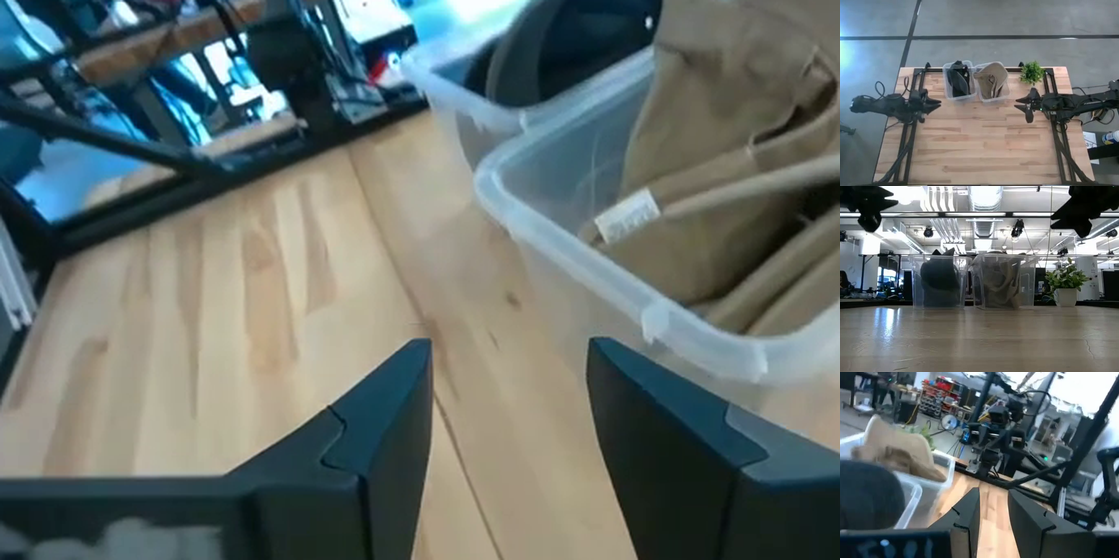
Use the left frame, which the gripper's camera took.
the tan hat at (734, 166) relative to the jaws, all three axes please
11 cm to the right, 2 cm up, 15 cm forward.
